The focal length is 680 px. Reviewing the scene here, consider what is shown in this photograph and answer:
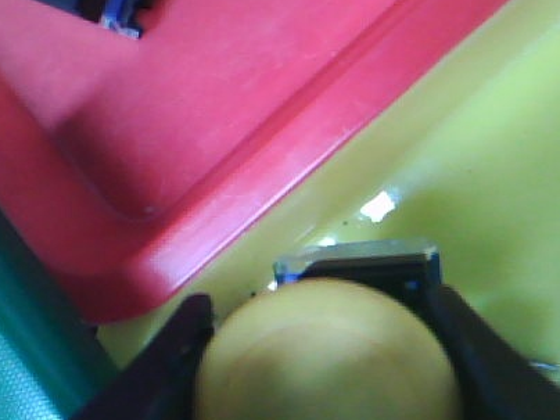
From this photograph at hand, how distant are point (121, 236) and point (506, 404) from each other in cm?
14.5

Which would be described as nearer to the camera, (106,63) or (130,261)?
(130,261)

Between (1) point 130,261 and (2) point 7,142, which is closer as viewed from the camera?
(1) point 130,261

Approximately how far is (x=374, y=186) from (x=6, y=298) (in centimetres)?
9.9

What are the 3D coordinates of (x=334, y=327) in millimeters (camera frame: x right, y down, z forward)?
(7, 15, 87)

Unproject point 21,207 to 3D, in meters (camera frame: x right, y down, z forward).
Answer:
(-0.069, -0.001, 0.187)

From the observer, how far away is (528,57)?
0.596ft

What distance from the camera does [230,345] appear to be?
0.090 metres

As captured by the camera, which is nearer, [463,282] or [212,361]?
[212,361]

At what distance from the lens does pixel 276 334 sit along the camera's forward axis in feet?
0.290

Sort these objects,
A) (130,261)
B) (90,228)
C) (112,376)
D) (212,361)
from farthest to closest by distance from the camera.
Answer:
(90,228) > (130,261) > (112,376) > (212,361)

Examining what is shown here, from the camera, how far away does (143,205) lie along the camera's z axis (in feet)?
0.689

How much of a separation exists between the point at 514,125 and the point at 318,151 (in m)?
0.059

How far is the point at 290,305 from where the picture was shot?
0.295 ft

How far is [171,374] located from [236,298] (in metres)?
0.117

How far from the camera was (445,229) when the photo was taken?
19.1cm

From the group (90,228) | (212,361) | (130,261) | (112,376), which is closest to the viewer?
(212,361)

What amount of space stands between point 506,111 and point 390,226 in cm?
4.6

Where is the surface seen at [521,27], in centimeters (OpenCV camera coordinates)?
(6.4, -4.8, 17.4)

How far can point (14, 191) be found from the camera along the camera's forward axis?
0.190m

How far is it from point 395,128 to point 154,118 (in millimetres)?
75

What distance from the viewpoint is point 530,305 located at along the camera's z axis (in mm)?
186

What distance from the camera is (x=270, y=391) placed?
87 millimetres
